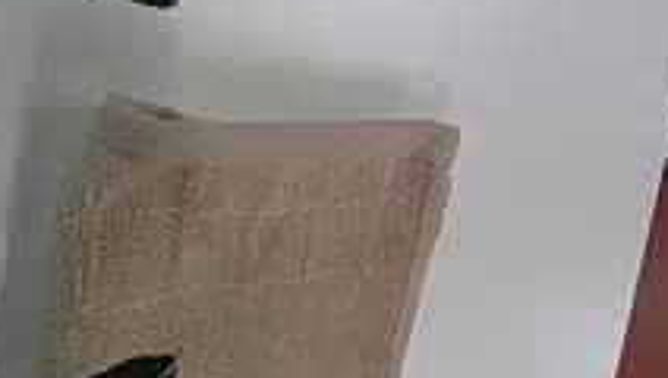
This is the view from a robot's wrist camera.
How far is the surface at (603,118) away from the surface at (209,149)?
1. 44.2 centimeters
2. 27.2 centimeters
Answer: 2. 27.2 centimeters
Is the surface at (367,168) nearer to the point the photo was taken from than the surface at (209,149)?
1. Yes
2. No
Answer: 2. No
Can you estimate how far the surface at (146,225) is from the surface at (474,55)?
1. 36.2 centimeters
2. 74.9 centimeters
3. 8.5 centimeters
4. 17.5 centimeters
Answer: 4. 17.5 centimeters
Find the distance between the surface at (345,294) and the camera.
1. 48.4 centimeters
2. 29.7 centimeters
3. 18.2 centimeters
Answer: 2. 29.7 centimeters
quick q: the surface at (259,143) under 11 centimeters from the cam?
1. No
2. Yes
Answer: 1. No
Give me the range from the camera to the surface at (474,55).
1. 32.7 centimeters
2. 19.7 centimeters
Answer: 1. 32.7 centimeters
